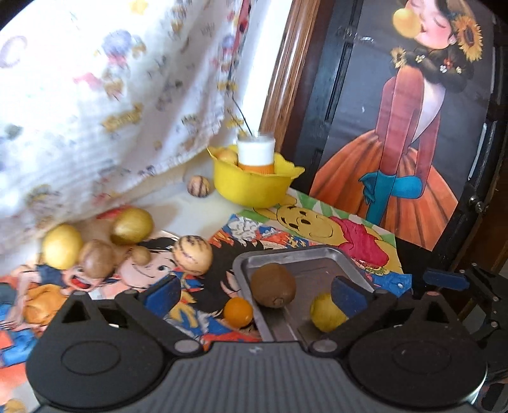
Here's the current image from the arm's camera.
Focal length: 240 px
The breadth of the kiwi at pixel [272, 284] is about fifty-five millimetres.
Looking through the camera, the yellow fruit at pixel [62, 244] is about two hundred twelve millimetres away.
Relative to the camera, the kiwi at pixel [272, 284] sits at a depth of two hundred seventy-one millimetres.
